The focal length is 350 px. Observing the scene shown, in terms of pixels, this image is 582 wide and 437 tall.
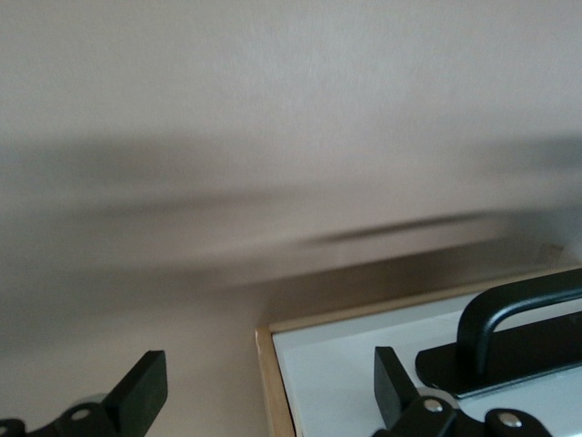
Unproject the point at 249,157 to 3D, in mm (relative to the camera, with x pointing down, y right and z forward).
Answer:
(-47, -32, 258)

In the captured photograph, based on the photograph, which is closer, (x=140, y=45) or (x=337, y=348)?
(x=140, y=45)

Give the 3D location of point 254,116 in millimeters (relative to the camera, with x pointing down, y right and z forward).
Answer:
(-75, -28, 249)

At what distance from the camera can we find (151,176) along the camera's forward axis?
247mm

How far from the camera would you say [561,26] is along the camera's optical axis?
280 millimetres

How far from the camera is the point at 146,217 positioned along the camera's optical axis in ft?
0.84

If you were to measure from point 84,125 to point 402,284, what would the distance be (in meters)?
0.28

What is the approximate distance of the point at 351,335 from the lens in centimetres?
29.4

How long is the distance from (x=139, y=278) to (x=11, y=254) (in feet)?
0.28

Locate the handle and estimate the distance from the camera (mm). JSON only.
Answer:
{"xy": [509, 314], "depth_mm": 218}

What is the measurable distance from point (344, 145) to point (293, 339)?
16.3 centimetres

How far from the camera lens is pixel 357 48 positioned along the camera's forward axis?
0.822 ft

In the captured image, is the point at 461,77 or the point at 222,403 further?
the point at 222,403

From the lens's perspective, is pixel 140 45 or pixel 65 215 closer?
pixel 140 45

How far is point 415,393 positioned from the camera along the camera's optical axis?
11.3 cm

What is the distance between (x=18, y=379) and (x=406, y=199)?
339mm

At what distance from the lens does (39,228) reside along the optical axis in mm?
241

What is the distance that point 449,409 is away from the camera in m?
0.10

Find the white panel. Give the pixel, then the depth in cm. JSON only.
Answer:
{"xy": [354, 364], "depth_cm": 26.3}
